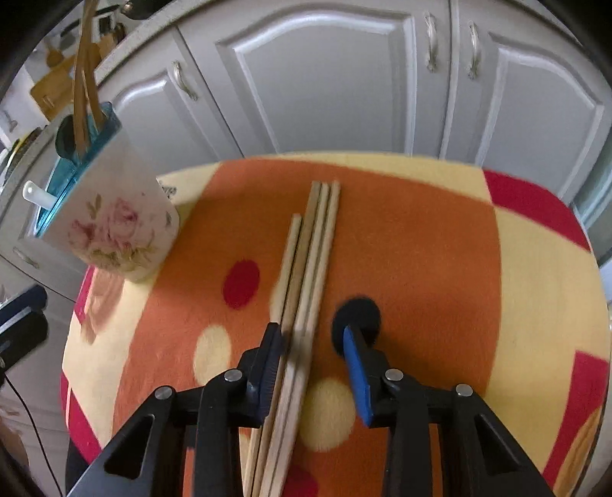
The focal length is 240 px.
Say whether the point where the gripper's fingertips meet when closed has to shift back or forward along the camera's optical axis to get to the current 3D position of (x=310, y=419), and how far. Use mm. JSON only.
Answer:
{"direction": "back", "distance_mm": 20}

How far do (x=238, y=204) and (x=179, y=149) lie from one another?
49.5 centimetres

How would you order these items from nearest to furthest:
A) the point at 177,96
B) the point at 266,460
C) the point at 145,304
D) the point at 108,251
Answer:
the point at 266,460 → the point at 108,251 → the point at 145,304 → the point at 177,96

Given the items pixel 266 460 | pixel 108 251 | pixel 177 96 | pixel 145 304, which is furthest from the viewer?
pixel 177 96

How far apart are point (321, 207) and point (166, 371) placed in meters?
0.164

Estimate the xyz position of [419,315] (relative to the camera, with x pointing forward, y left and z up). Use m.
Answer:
(0.121, -0.062, -0.025)

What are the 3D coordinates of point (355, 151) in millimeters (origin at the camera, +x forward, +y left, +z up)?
(441, -100, 251)

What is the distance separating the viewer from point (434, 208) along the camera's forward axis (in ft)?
0.481

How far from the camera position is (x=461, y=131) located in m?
0.318

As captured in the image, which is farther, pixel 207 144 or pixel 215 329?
pixel 207 144

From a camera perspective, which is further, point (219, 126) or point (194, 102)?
point (219, 126)

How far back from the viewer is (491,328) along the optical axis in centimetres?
10.5

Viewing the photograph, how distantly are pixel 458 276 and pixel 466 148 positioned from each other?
0.402m

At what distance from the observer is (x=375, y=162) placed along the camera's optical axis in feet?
0.579

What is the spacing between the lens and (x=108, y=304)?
184 millimetres

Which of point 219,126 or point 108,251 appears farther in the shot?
point 219,126

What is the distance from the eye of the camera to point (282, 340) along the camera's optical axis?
12.9cm

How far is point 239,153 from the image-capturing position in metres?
0.500

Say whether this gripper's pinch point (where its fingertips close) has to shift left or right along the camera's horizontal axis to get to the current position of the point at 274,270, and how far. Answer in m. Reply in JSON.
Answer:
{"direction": "left", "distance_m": 0.023}

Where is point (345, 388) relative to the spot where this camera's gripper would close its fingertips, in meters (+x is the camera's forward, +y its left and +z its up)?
(-0.016, -0.019, -0.026)

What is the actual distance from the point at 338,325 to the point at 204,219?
14.8cm

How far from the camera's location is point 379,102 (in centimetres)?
32.4

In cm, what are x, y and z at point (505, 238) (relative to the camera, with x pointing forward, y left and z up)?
(12.4, -14.1, 2.4)

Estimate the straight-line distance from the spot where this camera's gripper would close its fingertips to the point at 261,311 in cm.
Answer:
3.5

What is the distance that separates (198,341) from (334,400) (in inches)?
3.80

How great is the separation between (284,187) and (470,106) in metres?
0.384

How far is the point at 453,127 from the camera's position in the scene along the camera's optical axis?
1.039 ft
